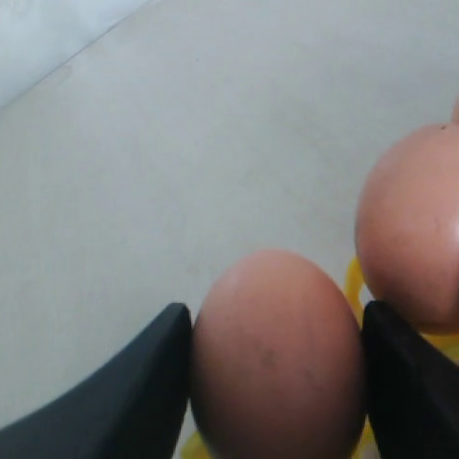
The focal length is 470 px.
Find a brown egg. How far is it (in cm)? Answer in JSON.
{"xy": [277, 353], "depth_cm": 9.3}
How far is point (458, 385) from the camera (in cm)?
8.0
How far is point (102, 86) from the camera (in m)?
0.48
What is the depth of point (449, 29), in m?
0.28
